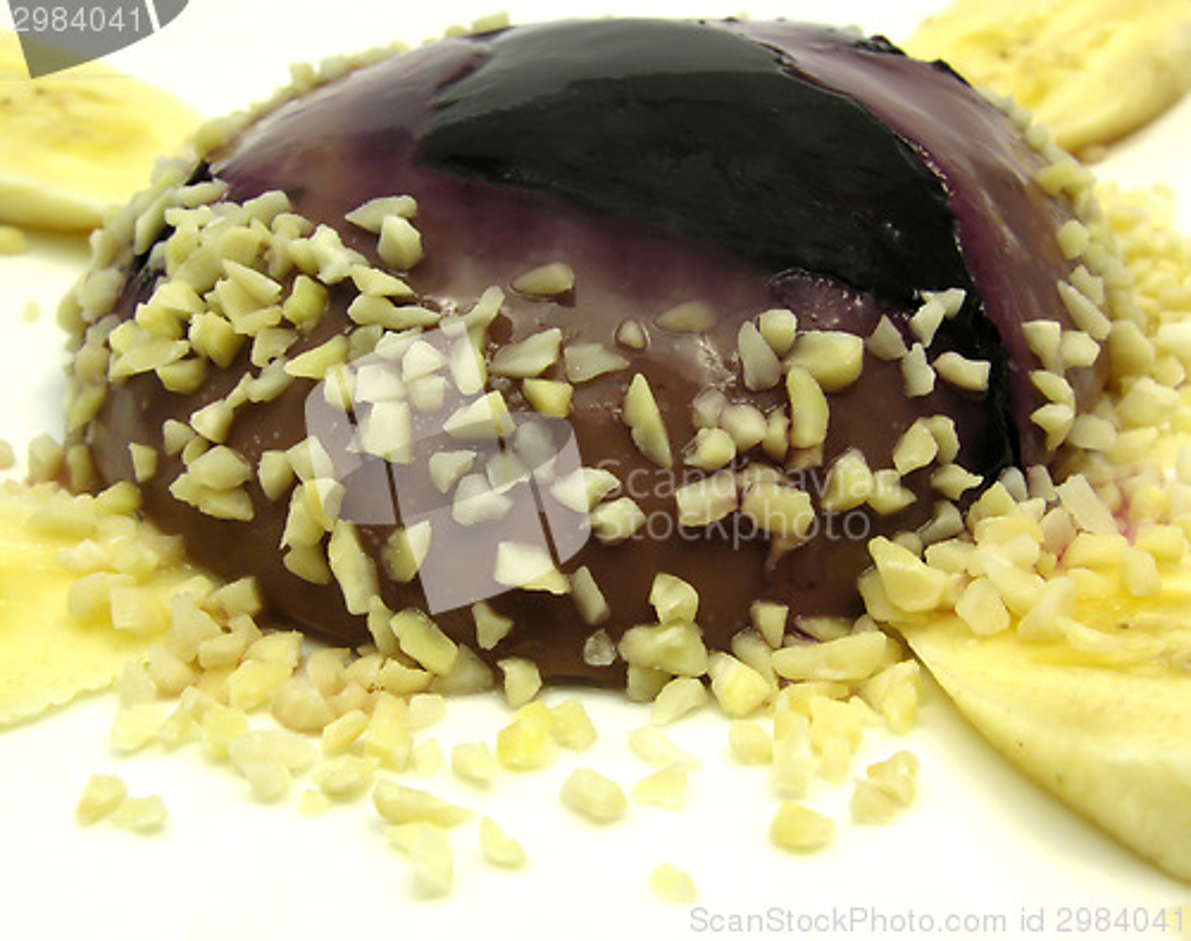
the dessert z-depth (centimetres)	19.6
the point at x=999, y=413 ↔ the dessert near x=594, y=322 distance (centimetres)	4.0
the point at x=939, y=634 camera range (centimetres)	19.3
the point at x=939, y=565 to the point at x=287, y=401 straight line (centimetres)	6.2
